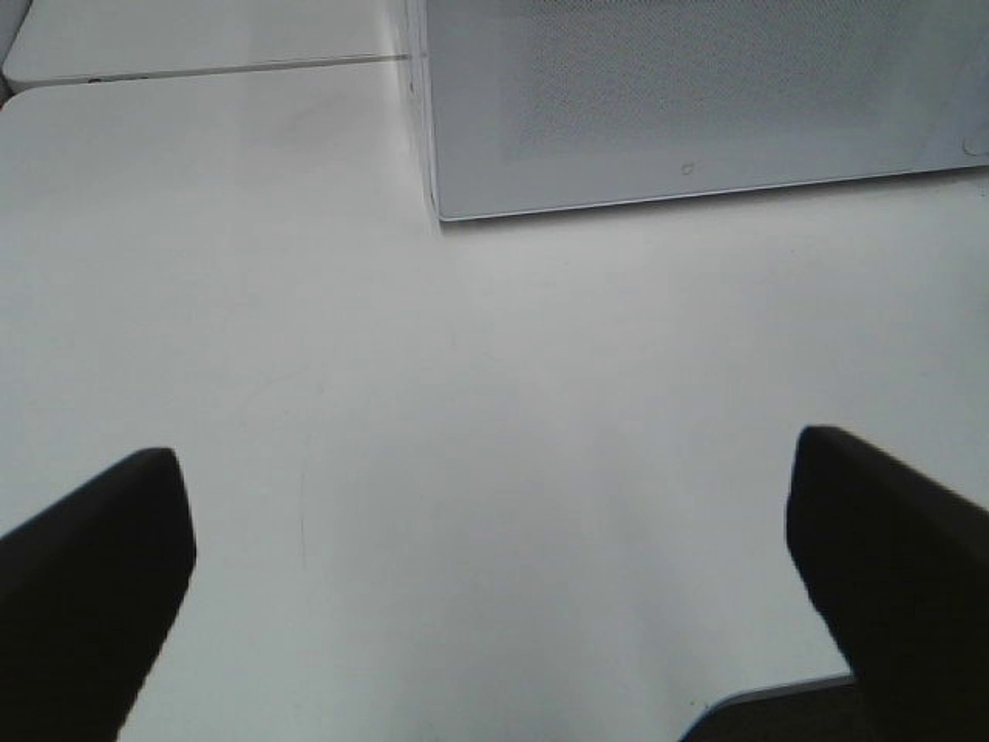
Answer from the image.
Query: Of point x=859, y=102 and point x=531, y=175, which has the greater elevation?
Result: point x=859, y=102
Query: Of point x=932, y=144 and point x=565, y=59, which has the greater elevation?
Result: point x=565, y=59
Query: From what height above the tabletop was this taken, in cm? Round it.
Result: 36 cm
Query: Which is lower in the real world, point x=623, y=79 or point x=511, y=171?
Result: point x=511, y=171
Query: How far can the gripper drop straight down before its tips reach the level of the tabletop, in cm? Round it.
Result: 25 cm
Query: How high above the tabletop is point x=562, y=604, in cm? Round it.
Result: 0 cm
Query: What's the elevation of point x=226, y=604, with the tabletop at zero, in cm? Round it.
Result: 0 cm
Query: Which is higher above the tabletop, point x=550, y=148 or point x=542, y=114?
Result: point x=542, y=114
